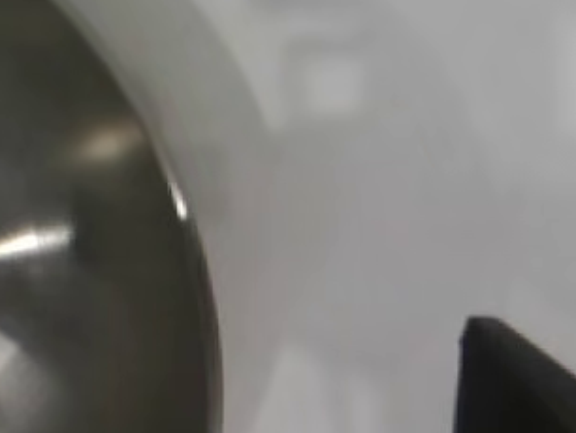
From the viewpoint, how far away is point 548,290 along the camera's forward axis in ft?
0.961

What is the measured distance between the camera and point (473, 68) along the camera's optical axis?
289 mm

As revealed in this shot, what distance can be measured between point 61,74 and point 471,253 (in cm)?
13.6

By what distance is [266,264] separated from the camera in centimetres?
30.3

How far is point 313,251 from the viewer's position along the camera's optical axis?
0.987 ft

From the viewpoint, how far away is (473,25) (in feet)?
0.943

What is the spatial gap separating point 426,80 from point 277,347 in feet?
0.307

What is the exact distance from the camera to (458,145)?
0.957 ft

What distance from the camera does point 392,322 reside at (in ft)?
0.985

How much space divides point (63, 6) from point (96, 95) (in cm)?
3.1

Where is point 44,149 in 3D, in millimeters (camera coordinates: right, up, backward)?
(-77, 21, -298)

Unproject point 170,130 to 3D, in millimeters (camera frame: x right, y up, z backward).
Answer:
(-37, 27, -303)

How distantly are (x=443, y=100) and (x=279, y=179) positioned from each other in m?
0.054

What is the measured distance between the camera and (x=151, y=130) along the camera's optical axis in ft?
0.995

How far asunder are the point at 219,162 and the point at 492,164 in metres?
0.081

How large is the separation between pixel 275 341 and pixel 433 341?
4.7 cm

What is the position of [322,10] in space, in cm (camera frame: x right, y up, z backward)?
(1.1, 6.3, -29.3)

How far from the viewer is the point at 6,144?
0.299 meters
